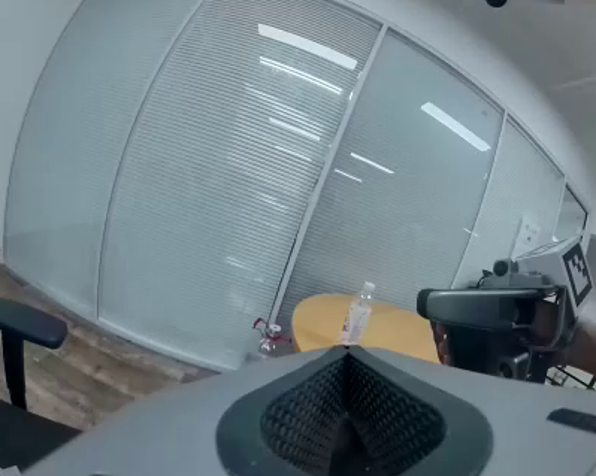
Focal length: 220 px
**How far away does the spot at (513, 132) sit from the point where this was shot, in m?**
1.144

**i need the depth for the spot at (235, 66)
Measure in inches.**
43.1

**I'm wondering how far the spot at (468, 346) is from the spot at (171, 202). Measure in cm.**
136.9

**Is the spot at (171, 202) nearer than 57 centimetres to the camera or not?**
No

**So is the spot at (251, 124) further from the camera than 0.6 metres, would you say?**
Yes

